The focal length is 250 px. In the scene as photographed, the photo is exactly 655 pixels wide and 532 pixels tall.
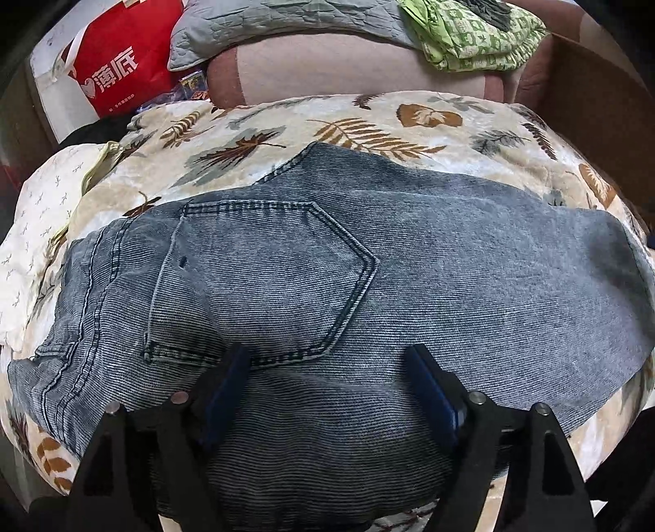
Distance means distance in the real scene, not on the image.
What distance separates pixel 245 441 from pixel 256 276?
0.279 feet

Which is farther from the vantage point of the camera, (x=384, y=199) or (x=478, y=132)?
(x=478, y=132)

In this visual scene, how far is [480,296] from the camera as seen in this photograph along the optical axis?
0.122m

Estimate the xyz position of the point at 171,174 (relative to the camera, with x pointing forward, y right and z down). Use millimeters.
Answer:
(261, -203, -140)

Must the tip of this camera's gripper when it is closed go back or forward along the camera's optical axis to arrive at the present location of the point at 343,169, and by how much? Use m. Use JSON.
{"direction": "forward", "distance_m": 0.034}

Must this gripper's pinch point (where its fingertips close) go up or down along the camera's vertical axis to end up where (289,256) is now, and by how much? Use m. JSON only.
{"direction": "up", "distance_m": 0.049}

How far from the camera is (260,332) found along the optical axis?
0.117 meters

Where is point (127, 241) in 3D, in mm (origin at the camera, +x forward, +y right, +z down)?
(124, -129, -26)

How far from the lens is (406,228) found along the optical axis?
143 mm

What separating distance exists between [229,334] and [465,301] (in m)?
0.125

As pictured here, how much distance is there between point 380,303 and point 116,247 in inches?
6.67

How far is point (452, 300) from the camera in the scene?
0.404ft

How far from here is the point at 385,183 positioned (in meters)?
0.159

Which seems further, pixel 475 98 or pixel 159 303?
pixel 475 98

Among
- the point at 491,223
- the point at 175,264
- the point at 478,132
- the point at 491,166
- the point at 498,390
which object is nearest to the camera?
the point at 498,390

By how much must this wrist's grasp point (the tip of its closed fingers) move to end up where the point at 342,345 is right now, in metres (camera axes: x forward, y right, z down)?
(-0.015, 0.008, -0.005)

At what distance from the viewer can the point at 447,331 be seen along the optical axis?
11.5 cm

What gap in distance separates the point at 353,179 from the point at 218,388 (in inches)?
5.84

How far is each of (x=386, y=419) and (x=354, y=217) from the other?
4.40 inches

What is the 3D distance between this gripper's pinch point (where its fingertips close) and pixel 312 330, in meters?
0.017

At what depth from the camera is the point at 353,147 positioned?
25.5cm

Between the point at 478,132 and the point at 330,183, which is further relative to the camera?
the point at 478,132

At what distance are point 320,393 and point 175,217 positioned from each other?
14.8cm

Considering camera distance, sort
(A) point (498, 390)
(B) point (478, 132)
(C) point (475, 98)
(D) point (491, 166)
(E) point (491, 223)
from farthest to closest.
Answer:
(C) point (475, 98) > (B) point (478, 132) > (D) point (491, 166) > (E) point (491, 223) > (A) point (498, 390)

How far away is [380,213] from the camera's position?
0.149 m

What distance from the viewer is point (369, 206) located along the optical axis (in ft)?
0.495

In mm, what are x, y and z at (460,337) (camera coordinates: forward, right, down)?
(113, 68, 28)
